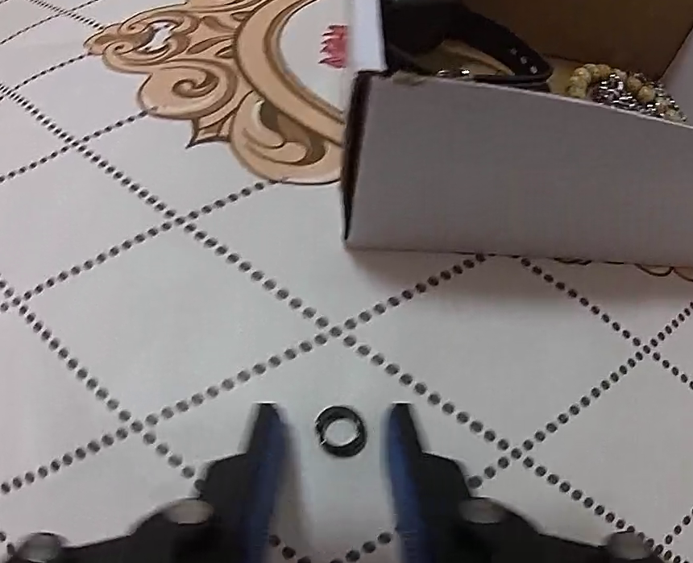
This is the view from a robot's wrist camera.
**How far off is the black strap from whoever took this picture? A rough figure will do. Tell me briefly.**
Its depth is about 18 centimetres.

